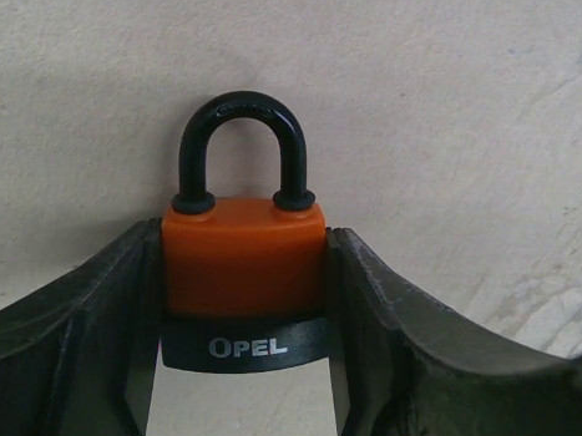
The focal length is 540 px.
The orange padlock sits 1.4 centimeters from the gripper's fingertips.
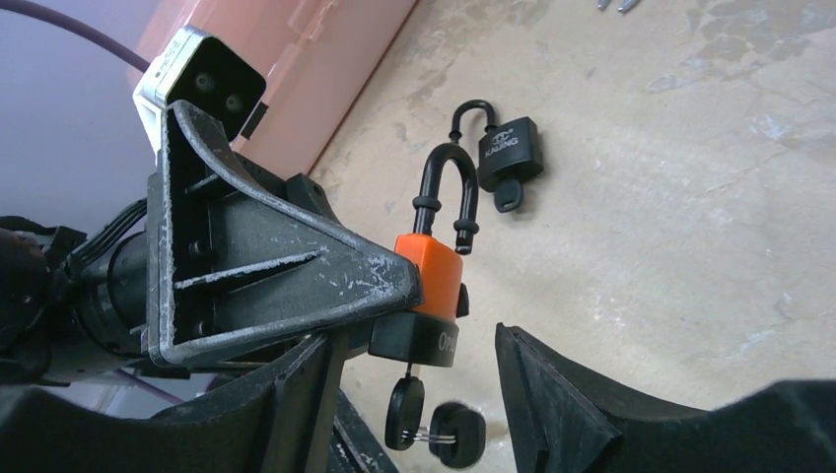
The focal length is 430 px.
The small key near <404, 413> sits 3.2 centimeters from the gripper's fingertips.
